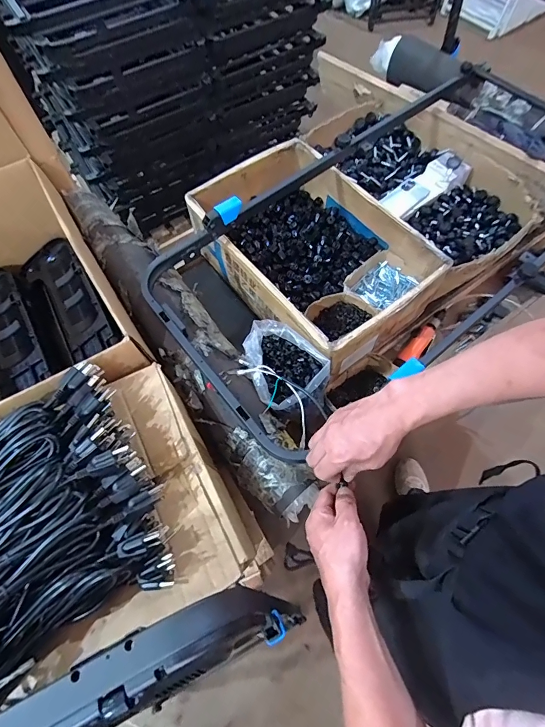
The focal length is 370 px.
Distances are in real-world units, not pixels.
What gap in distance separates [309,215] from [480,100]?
1.971 ft

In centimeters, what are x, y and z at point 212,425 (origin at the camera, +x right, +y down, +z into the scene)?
(-10.4, 10.8, 64.5)

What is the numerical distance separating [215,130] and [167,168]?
428 mm

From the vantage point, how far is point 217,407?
2.116 ft

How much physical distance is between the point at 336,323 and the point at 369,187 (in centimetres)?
50.4

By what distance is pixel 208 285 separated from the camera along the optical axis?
1040mm

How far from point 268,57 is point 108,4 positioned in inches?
39.74

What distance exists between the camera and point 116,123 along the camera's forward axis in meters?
1.413

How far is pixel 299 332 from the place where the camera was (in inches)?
28.75

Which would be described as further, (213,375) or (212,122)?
(212,122)

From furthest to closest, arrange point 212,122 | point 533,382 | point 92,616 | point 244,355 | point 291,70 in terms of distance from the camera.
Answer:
point 291,70
point 212,122
point 244,355
point 92,616
point 533,382

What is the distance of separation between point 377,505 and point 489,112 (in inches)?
46.80

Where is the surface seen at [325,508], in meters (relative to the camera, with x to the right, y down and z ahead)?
(0.073, 0.200, 0.513)

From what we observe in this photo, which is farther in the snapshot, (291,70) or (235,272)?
(291,70)

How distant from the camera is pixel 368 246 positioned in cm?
93.2

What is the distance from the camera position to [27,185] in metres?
0.846

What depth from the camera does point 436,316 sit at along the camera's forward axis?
92.8 cm

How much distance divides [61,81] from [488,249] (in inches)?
56.50

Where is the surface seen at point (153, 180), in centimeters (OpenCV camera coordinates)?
(-60.9, -93.1, 190.1)

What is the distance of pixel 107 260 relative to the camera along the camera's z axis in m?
0.804

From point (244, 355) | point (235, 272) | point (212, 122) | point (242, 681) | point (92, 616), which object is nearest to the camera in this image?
point (92, 616)

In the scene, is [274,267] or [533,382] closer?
[533,382]

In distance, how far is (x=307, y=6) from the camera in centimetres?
159.4
